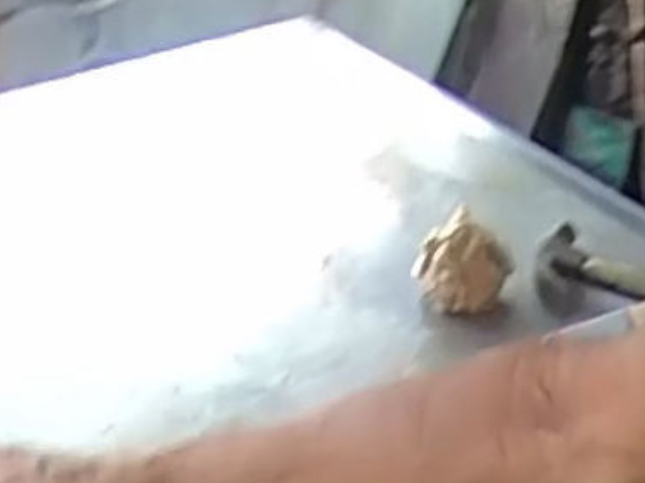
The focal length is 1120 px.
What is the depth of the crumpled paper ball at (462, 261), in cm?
105.9
